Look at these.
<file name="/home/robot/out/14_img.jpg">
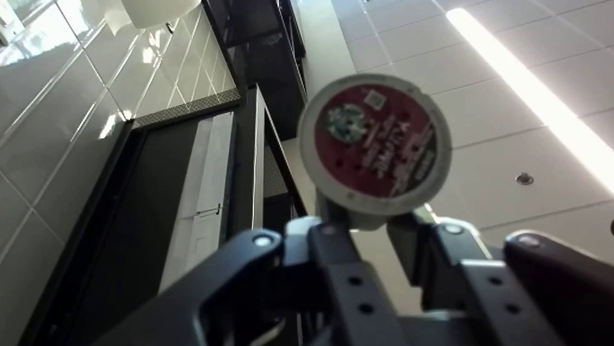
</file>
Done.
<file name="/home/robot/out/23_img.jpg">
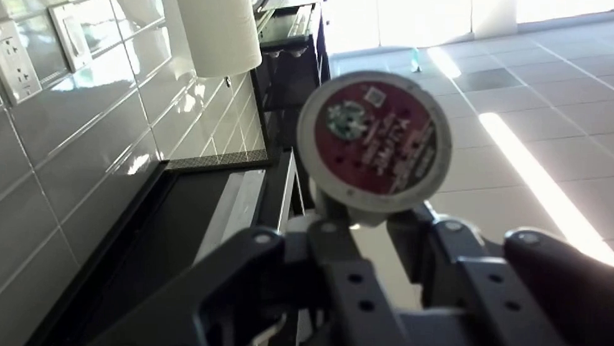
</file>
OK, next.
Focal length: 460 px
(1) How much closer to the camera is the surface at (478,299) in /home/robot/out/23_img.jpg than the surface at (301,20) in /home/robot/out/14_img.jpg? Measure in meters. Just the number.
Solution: 3.614
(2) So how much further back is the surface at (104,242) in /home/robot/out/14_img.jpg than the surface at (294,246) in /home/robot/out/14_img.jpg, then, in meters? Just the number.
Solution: 0.612
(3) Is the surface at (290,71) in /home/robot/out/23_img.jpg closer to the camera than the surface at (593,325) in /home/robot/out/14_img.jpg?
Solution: no
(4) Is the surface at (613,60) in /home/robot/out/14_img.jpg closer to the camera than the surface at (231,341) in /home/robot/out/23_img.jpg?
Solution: no
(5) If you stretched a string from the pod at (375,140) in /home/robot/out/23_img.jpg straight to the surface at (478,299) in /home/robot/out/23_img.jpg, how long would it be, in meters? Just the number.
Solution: 0.058
